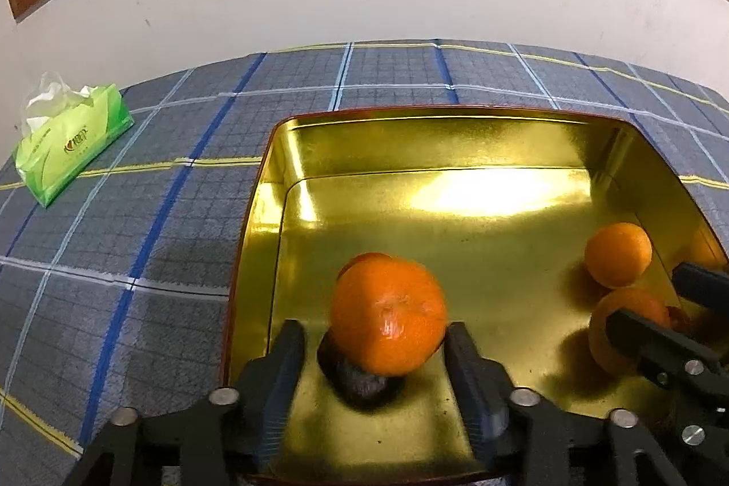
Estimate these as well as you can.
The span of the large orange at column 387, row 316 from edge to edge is 0.036 meters.
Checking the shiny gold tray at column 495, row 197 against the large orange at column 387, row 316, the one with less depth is the large orange.
